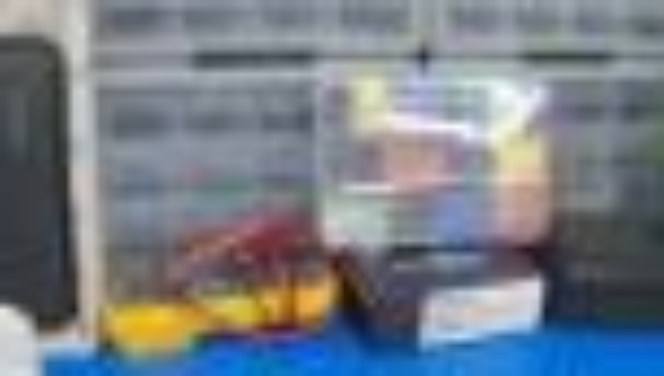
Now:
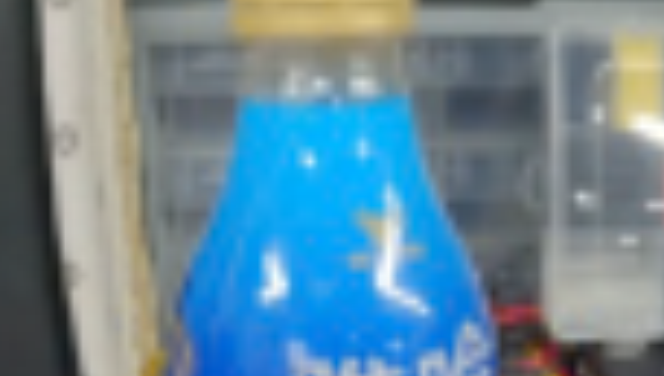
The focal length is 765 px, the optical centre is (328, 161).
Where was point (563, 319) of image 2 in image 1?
[330, 239]
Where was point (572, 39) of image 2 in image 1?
[332, 85]
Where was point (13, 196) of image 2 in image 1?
[46, 176]
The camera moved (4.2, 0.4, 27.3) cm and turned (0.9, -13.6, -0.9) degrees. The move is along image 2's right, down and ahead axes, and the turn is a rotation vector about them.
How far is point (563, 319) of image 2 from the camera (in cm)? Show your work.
Match in image 1: (330, 239)
Lens distortion: too large to triangulate
Depth by eye ≈ 30.3 cm
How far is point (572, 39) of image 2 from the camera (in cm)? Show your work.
Match in image 1: (332, 85)
Lens distortion: too large to triangulate
Depth by eye ≈ 30.2 cm
